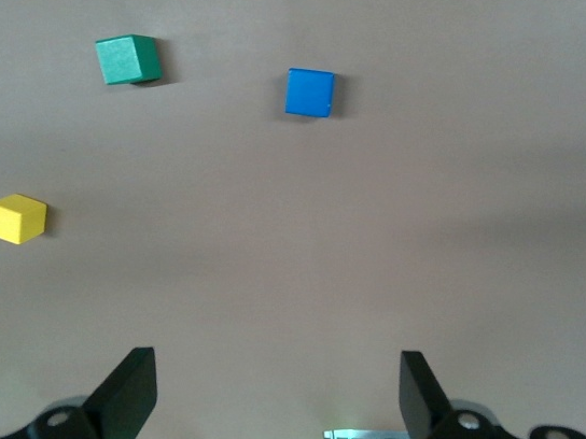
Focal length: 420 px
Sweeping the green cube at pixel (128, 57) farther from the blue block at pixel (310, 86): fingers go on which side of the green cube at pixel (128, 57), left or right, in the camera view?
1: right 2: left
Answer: 1
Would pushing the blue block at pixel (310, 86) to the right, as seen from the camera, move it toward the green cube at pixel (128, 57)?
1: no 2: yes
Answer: 1
